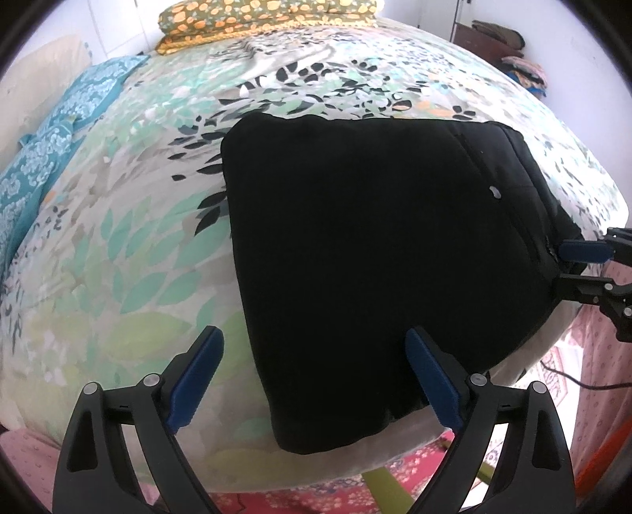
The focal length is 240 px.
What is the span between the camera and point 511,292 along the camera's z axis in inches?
4.53

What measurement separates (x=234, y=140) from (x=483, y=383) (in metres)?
0.230

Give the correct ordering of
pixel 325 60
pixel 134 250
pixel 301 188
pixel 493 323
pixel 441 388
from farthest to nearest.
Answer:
1. pixel 325 60
2. pixel 134 250
3. pixel 301 188
4. pixel 493 323
5. pixel 441 388

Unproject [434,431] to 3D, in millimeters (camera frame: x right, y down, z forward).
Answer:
(84, 117, 121)

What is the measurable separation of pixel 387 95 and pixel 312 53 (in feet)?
0.947

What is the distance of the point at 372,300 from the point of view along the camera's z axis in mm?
122

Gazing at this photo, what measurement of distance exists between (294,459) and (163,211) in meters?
0.250

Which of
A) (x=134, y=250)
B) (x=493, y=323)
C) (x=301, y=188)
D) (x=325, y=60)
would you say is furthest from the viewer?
(x=325, y=60)

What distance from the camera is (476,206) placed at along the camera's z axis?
0.457ft

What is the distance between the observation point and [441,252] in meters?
0.130

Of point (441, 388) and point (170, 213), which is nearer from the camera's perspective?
point (441, 388)

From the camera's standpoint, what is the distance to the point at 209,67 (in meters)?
0.449

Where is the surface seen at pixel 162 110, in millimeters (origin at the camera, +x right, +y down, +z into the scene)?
(-300, -302, 347)

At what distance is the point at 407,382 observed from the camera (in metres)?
0.106

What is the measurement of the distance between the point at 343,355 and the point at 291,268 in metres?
0.054

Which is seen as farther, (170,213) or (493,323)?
(170,213)

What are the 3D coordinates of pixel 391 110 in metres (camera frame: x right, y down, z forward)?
(0.114, -0.220, 0.292)

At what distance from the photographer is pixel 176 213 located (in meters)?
0.213

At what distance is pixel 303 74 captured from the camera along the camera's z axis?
1.204ft

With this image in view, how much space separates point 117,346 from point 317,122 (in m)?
0.256

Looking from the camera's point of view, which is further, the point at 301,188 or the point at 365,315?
the point at 301,188

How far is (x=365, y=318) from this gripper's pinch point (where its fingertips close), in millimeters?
30

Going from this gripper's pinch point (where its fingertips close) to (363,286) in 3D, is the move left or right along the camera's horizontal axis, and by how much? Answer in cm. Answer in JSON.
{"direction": "right", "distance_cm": 2.7}

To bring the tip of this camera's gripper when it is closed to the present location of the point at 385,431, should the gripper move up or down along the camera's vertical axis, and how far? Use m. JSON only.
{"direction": "down", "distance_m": 0.073}

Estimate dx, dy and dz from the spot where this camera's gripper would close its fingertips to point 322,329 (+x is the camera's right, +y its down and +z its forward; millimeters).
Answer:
(5, -1, -13)

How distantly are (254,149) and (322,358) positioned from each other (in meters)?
0.157

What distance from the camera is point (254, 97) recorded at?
335mm
